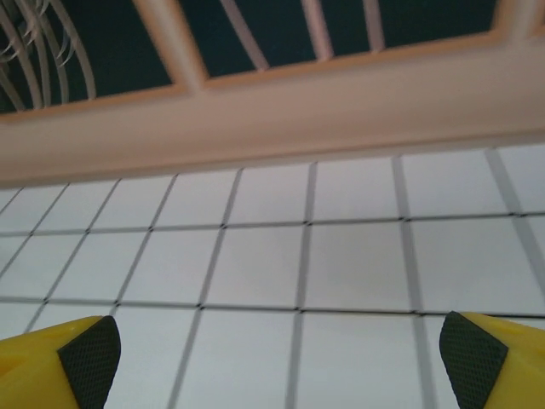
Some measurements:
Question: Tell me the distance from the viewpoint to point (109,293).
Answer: 370mm.

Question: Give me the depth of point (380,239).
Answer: 334mm.

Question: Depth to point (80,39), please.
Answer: 397mm.

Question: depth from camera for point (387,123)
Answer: 417mm.

